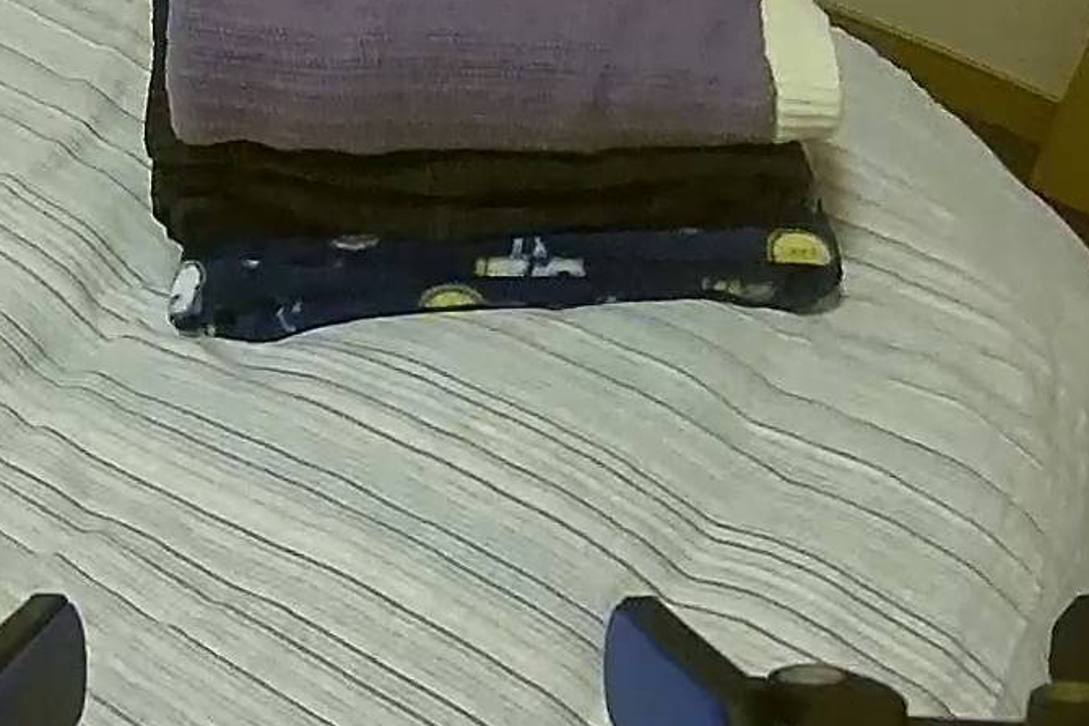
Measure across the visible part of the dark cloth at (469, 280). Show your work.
Actual span ≈ 30.9 cm
Endpoints: (172, 301), (838, 256)
Span in pixels = √((838 − 172)² + (301 − 256)²) = 668 px
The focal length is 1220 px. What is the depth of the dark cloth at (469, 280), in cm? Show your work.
Depth = focal length × actual span ÷ span in pixels = 1220 × 30.9 ÷ 668 = 56.4 cm
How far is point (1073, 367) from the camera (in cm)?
54.3
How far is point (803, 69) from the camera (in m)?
0.487
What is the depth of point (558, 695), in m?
0.421
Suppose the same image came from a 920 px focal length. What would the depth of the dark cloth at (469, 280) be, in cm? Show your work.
Depth = focal length × actual span ÷ span in pixels = 920 × 30.9 ÷ 668 = 42.6 cm
